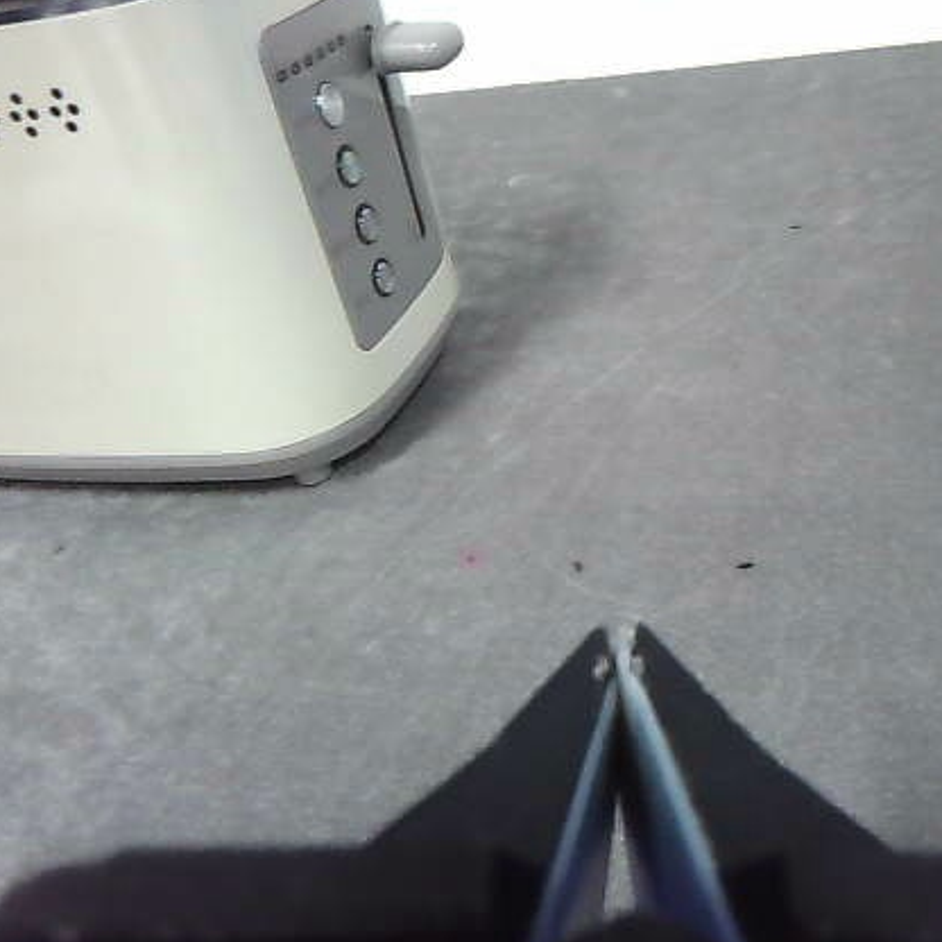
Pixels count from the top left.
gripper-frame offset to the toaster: left 0.141 metres, up 0.012 metres and forward 0.214 metres
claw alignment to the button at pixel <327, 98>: left 0.096 metres and up 0.060 metres
